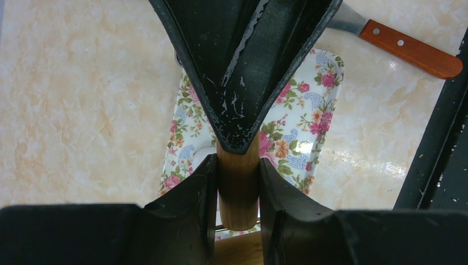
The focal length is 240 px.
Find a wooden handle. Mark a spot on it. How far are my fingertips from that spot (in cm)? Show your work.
Where the fingertips would meet: pixel (237, 163), depth ≈ 14.9 cm
Wooden handle: pixel (426, 57), depth ≈ 27.2 cm
Ahead = object depth - fingertip depth = 27.2 - 14.9 = 12.3 cm
Right of the fingertips ≈ 21.7 cm
Down from the fingertips ≈ -10.6 cm
Straight-line distance = √(ahead² + right² + down²) = √(12.3² + 21.7² + (-10.6)²) = 27.1 cm
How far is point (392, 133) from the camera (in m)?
0.301
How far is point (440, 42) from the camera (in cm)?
28.0
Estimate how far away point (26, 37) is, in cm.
41.8
